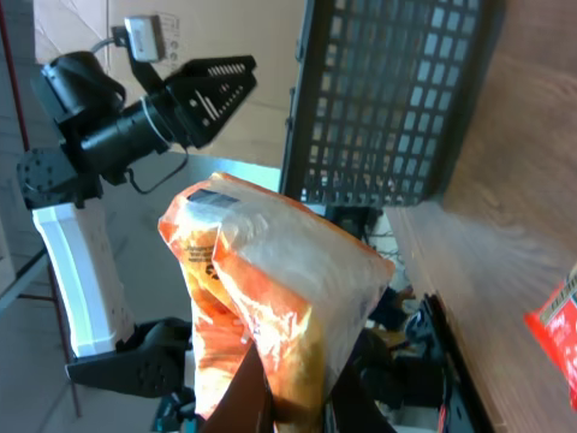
Depth reading at the spot at pixel column 118, row 131 in centimeters?
42.1 centimetres

Which one is more distant from the lens: the spot at pixel column 78, row 267 or the spot at pixel column 528, row 345?
the spot at pixel column 78, row 267

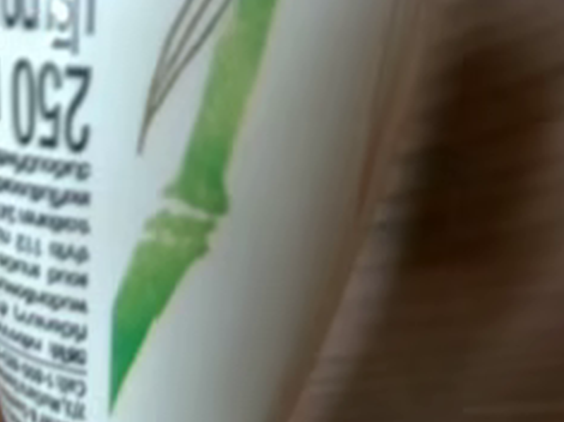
Depth reading at the spot at pixel column 430, row 320 in centimeters?
24.5 centimetres

Which one is more distant from the lens: the spot at pixel column 42, row 1 or the spot at pixel column 538, row 401?
the spot at pixel column 538, row 401

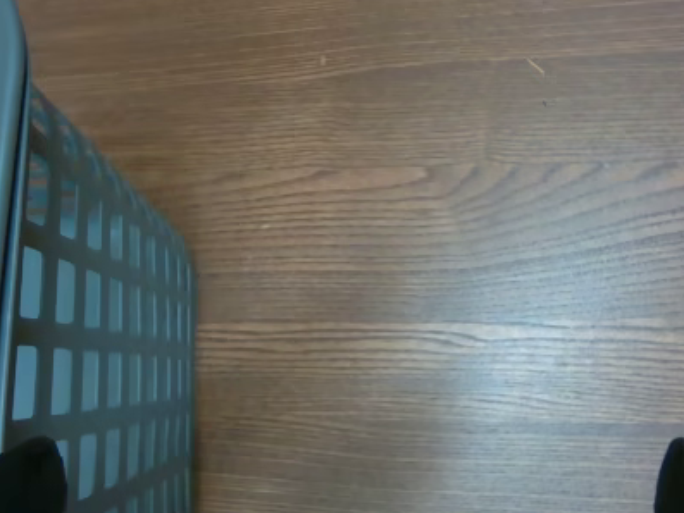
Depth reading at the spot at pixel column 62, row 136 in centimeters?
24.3 centimetres

Which one is more distant from the lens: the spot at pixel column 130, row 26 or the spot at pixel column 571, row 365?
the spot at pixel column 130, row 26

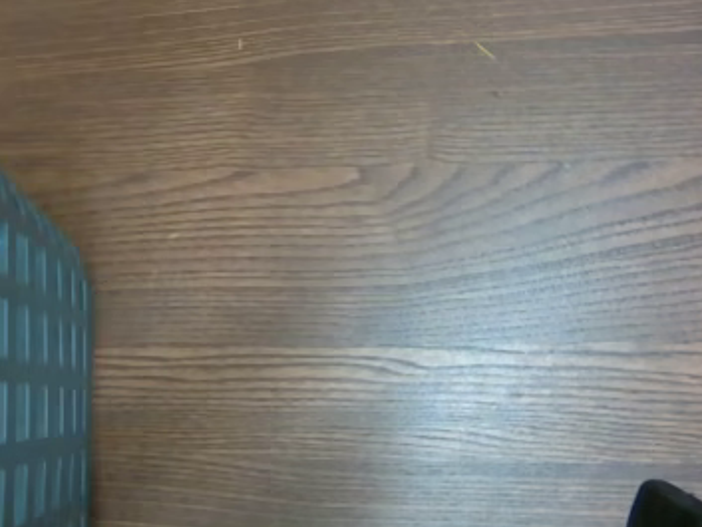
Depth reading at the spot at pixel column 432, row 343 in centimeters?
42.5 centimetres

